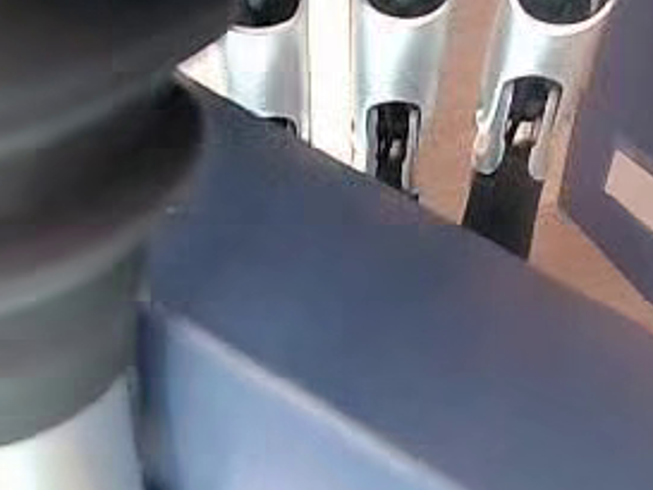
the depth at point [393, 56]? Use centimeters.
Roughly 16.0 cm.
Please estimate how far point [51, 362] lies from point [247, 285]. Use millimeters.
It comes to 29 mm.
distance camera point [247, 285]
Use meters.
About 0.094 m from the camera.
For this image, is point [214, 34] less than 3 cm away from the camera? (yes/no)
no
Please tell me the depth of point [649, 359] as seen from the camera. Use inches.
That's 4.1 in.
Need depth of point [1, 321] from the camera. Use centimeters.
That's 6.7 cm.
